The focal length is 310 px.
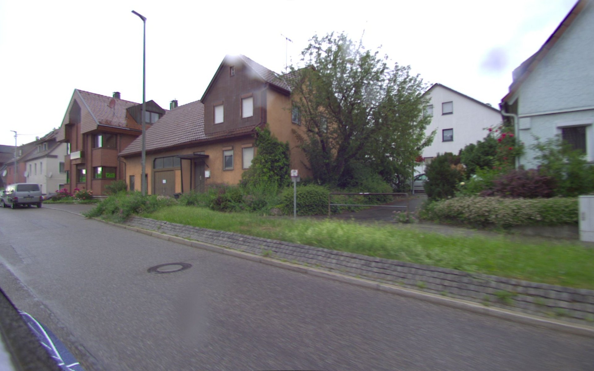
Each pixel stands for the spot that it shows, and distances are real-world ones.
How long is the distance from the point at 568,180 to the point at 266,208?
9950 millimetres

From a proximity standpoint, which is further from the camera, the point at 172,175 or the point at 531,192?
the point at 172,175

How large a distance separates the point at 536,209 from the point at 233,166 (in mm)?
13507

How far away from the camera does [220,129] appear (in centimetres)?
1777

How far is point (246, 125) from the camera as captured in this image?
16582 mm

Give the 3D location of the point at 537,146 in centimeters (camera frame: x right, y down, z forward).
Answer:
(714, -108, 898)

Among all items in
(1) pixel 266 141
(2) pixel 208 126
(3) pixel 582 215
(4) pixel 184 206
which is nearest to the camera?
(3) pixel 582 215

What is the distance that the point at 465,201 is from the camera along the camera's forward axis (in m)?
9.32

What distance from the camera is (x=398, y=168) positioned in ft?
70.8

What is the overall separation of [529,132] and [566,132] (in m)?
0.84

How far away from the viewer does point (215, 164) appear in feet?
59.3

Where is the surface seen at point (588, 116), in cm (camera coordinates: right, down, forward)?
(807, -180, 842)

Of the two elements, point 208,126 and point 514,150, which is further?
point 208,126

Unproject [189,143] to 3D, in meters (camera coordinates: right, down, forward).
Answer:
(-6.22, -2.39, 18.69)

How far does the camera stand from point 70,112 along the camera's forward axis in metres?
31.5

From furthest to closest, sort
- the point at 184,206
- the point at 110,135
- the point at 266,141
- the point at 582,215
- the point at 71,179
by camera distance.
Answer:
the point at 71,179 → the point at 110,135 → the point at 266,141 → the point at 184,206 → the point at 582,215

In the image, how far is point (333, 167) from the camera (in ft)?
55.5

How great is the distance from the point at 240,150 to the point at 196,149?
3953 millimetres

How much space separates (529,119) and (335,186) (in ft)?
30.3

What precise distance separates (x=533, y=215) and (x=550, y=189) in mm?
857

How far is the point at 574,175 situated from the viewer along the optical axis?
832 centimetres

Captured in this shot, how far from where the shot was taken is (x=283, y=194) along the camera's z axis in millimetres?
13500

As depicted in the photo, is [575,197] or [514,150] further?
[514,150]
